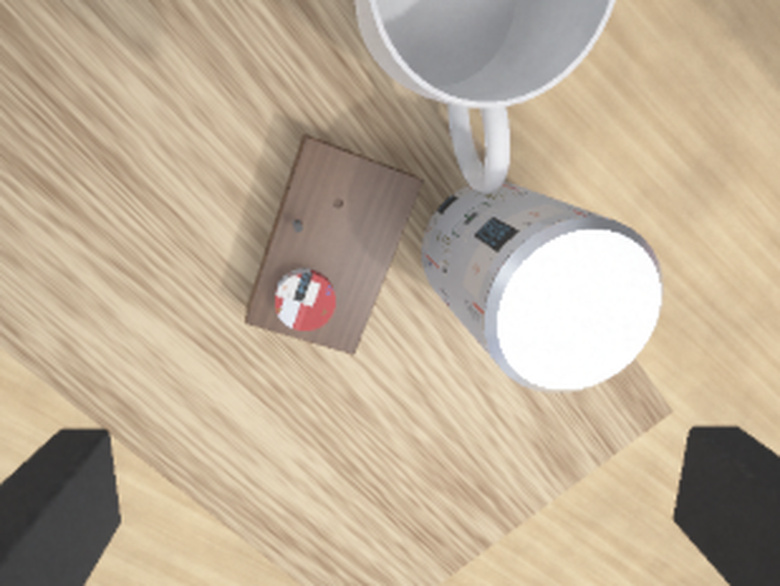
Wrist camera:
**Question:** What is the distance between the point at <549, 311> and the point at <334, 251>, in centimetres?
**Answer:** 11.2

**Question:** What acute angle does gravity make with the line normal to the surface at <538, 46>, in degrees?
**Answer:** 85

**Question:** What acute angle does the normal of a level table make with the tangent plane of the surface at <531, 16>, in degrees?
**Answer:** 8

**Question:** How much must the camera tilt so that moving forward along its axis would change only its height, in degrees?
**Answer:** 21

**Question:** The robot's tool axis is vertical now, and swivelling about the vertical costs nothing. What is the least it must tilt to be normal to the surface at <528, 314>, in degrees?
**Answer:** 0

